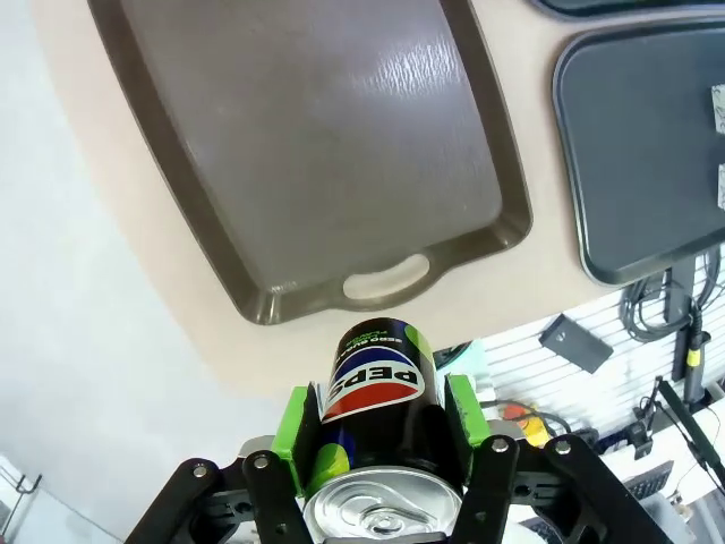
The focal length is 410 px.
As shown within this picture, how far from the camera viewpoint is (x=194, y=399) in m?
1.144

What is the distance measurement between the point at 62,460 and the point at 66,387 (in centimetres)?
73.8

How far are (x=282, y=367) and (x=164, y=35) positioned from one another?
0.366 m

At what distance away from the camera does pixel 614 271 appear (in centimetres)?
39.2

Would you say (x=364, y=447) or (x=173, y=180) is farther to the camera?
(x=173, y=180)

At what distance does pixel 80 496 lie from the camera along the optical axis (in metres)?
1.725

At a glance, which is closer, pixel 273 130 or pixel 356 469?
pixel 356 469

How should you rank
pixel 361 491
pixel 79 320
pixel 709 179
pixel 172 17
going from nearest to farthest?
1. pixel 361 491
2. pixel 172 17
3. pixel 709 179
4. pixel 79 320

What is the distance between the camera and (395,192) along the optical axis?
0.353 meters

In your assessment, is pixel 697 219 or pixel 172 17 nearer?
pixel 172 17

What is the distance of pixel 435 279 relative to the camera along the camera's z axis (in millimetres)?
369

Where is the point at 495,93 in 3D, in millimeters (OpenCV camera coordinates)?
(107, -148, 297)

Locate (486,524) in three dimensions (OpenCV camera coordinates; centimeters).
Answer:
(2.6, 5.2, 7.3)

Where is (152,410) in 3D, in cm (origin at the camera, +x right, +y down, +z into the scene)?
(-69.7, 44.2, 119.3)

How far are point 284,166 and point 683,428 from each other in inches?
27.78

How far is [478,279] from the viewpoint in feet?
1.303

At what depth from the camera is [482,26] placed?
26.6 centimetres

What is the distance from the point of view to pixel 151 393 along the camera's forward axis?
1.148 metres

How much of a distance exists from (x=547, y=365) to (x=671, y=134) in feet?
1.453

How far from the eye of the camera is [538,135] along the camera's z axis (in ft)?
1.071

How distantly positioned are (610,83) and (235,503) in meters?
0.405

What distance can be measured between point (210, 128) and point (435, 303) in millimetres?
271

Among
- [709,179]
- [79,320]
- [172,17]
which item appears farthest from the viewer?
[79,320]
